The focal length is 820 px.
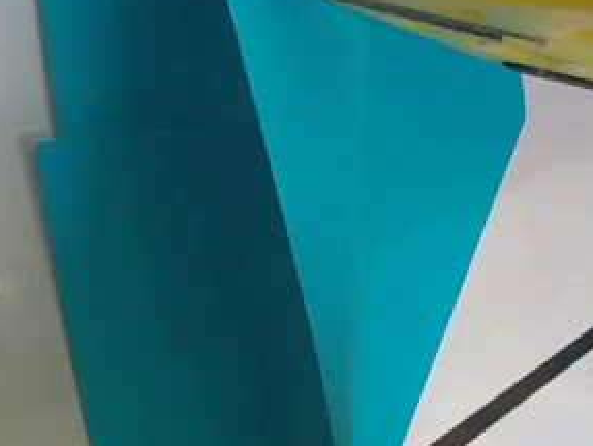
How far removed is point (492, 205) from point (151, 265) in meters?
0.072

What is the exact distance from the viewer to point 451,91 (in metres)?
0.137

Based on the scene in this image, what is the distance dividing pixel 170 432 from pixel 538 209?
9.0 centimetres

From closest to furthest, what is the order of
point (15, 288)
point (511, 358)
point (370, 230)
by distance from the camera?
point (15, 288) → point (370, 230) → point (511, 358)

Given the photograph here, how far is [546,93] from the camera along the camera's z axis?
0.531 ft

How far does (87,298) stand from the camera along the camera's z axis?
0.094 m

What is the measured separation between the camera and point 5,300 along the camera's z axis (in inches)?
3.53

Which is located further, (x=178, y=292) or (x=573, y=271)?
(x=573, y=271)

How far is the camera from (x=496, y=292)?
0.145 metres

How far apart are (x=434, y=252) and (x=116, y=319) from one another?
0.056 metres

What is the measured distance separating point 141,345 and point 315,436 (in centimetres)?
2.3

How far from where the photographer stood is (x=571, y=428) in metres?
0.155

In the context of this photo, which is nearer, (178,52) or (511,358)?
(178,52)

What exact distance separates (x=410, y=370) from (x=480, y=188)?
35 mm

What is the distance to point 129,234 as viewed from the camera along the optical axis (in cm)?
9.5

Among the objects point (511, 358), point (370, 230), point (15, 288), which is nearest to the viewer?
point (15, 288)

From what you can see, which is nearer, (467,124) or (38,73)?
(38,73)

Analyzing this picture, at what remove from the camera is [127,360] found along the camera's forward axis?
9.4 centimetres

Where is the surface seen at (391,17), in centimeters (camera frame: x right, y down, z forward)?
(1.1, -2.3, 9.0)

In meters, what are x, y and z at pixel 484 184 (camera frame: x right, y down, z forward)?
(0.033, -0.007, 0.142)

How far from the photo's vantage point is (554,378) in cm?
15.3

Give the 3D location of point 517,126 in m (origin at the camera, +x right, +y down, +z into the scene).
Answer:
(0.041, -0.018, 0.150)

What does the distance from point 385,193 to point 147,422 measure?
50 millimetres
